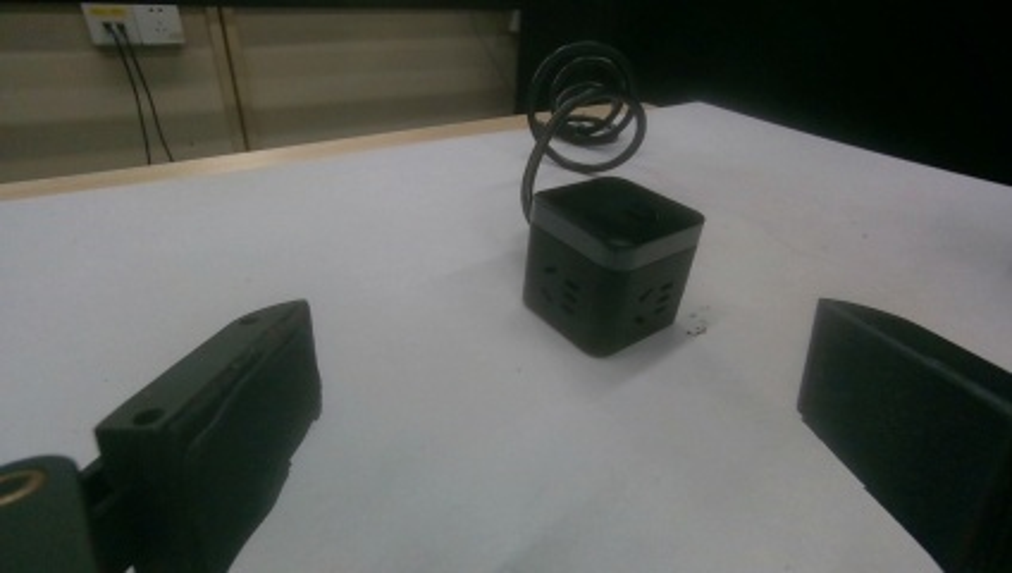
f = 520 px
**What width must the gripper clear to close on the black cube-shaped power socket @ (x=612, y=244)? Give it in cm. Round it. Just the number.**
7

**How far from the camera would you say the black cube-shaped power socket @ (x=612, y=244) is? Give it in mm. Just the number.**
201

